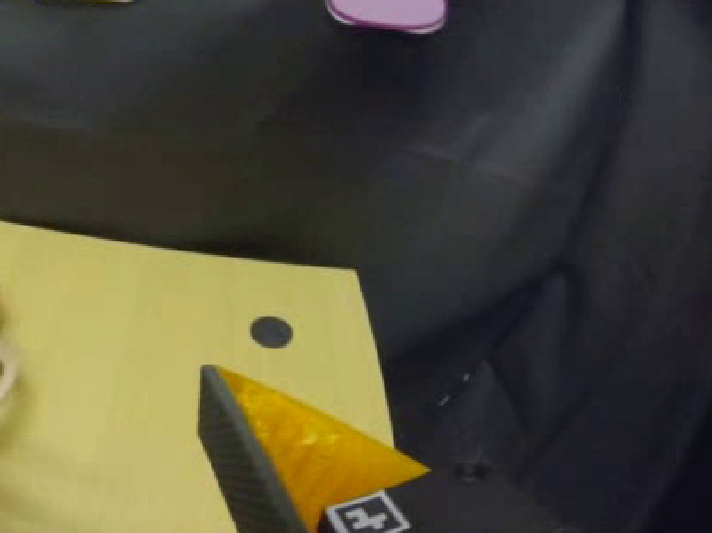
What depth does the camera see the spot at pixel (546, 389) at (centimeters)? Maybe 102.4 centimeters.
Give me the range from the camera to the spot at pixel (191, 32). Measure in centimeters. The depth is 61.1 centimeters.
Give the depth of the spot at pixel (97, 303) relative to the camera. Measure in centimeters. Roughly 66.4 centimeters.
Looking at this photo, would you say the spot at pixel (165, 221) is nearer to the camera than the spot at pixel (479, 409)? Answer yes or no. yes
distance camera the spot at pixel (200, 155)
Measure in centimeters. 71.3 centimeters from the camera.
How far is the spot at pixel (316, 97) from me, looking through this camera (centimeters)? I'd estimate 69.8 centimeters.
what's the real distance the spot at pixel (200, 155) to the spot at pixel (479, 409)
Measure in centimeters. Somewhere around 79.1 centimeters.
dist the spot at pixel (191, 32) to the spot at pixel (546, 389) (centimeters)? Approximately 88.4 centimeters.
